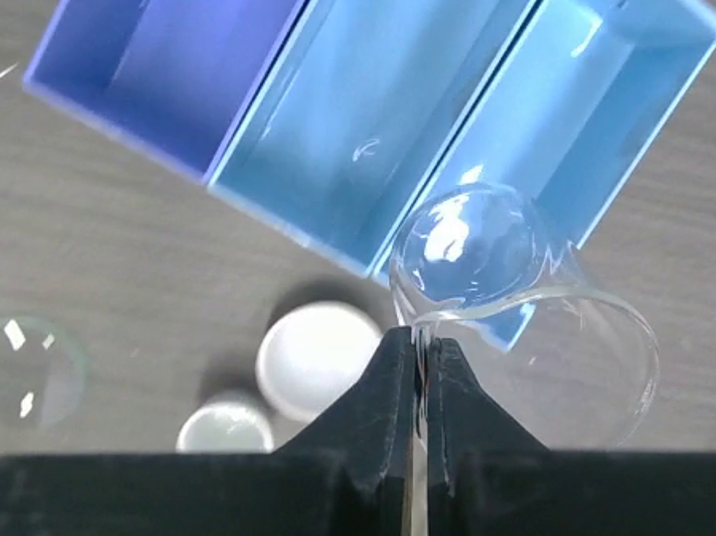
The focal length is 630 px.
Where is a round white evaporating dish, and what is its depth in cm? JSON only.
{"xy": [314, 353], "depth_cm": 32.7}
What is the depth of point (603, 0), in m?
0.296
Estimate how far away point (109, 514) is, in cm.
3.2
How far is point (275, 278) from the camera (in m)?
0.329
